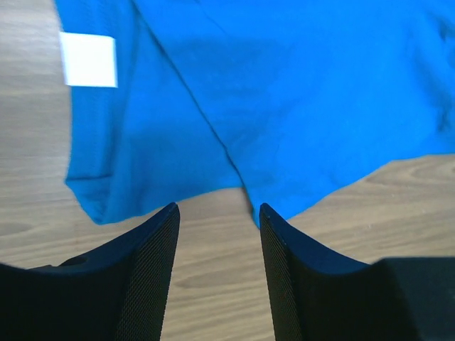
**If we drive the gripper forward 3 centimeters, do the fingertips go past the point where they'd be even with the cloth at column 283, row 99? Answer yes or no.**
No.

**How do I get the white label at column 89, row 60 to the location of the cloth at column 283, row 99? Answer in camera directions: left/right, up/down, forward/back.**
Right 10.9 centimeters / down 1.2 centimeters / forward 3.5 centimeters.

